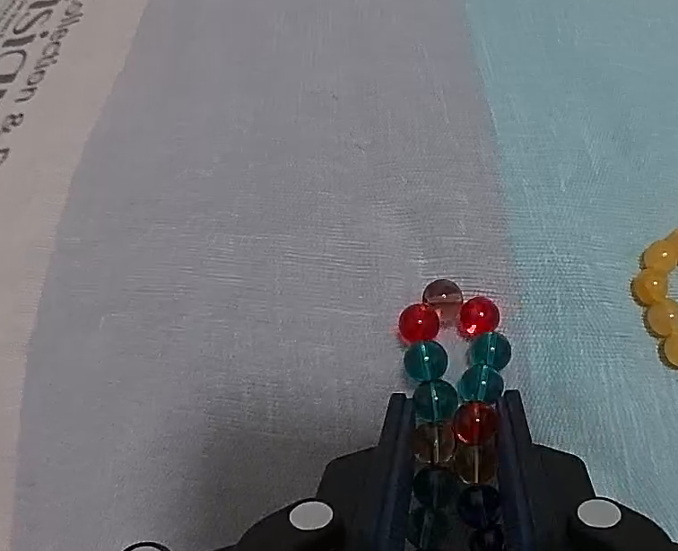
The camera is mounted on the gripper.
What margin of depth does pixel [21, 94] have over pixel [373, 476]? 12.5 cm
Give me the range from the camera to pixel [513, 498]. 8.0 cm
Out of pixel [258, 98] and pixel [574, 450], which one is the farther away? pixel [258, 98]
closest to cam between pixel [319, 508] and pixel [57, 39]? pixel [319, 508]
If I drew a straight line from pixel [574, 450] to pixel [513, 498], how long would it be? 4.8 cm
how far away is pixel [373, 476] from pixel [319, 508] 1.3 cm
